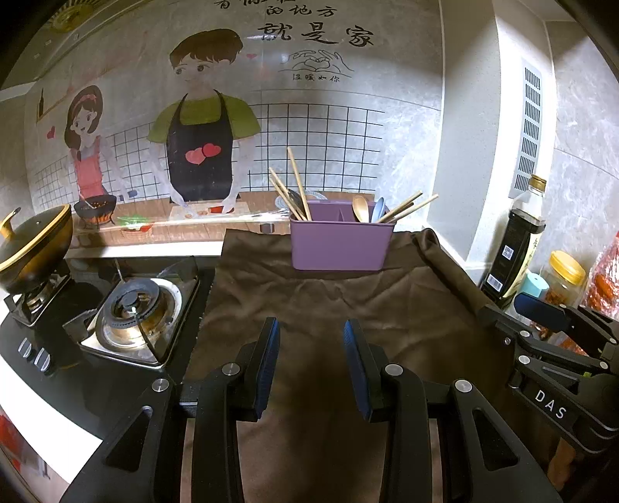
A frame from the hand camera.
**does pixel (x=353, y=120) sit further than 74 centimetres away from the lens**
nope

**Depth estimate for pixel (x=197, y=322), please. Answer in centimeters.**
The z-distance from the camera to pixel (x=197, y=322) is 32.4 centimetres.

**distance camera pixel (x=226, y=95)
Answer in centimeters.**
The scene depth at pixel (x=226, y=95) is 37.9 centimetres.

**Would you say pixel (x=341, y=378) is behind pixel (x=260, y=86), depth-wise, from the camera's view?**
nope

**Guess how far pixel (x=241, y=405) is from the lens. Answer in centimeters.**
The depth of pixel (x=241, y=405) is 6.3 centimetres.

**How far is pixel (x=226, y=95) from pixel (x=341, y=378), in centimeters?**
Measured in 3D, the distance from pixel (x=226, y=95) to pixel (x=341, y=378) is 54.0 centimetres.

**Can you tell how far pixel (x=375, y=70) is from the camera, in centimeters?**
From the viewpoint of this photo, pixel (x=375, y=70) is 36.3 centimetres away.

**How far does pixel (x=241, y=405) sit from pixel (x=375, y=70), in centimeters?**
Pixel (x=375, y=70) and pixel (x=241, y=405) are 55.7 centimetres apart.

